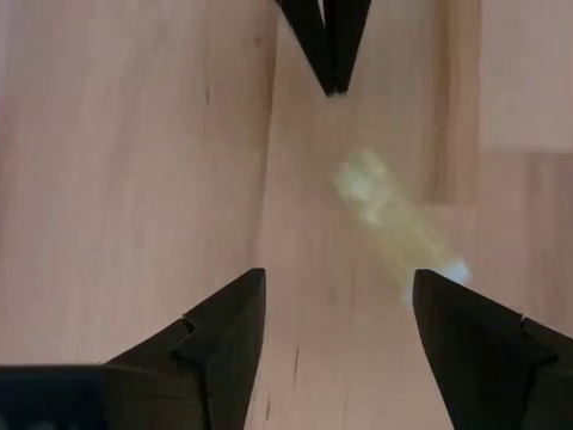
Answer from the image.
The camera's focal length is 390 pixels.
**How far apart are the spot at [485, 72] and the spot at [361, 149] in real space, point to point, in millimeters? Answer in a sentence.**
Taking depth into account, the spot at [485, 72] and the spot at [361, 149] are 65 mm apart.

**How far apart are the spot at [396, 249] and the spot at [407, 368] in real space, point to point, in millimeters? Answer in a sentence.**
Taking depth into account, the spot at [396, 249] and the spot at [407, 368] are 50 mm apart.

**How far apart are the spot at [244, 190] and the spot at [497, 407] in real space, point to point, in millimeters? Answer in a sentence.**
Taking depth into account, the spot at [244, 190] and the spot at [497, 407] are 133 mm apart.

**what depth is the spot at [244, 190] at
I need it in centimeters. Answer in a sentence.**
The z-distance from the camera to the spot at [244, 190] is 17.7 cm.

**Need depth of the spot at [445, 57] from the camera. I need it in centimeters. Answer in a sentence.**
The distance from the camera to the spot at [445, 57] is 17.1 cm.

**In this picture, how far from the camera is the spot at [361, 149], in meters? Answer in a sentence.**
From the viewpoint of this photo, the spot at [361, 149] is 0.172 m away.

